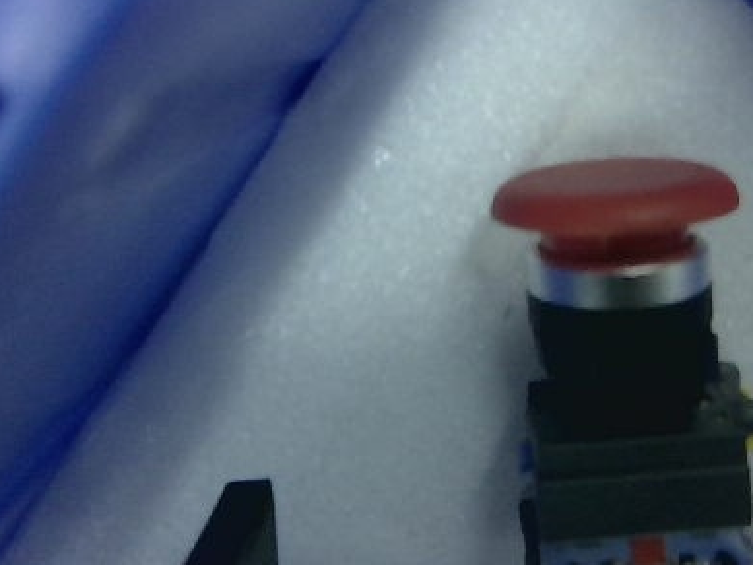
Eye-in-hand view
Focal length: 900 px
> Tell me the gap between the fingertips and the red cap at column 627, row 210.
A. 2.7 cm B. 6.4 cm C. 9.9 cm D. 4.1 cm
B
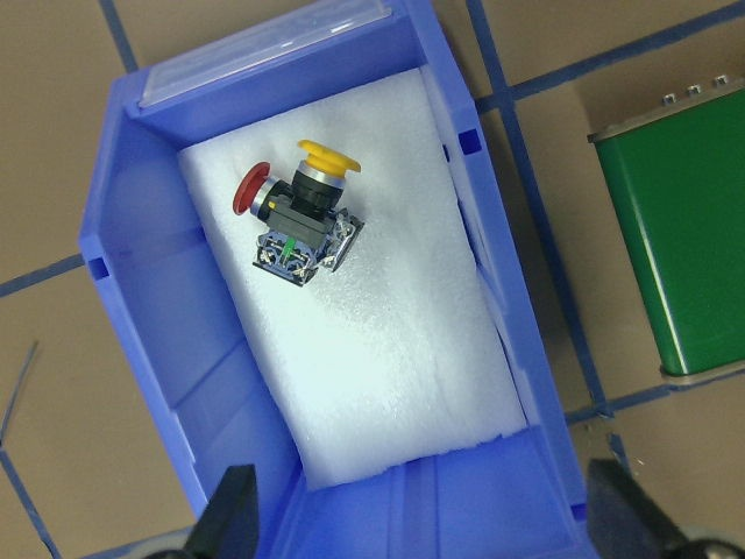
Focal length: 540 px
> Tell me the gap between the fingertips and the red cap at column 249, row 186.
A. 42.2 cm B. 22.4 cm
B
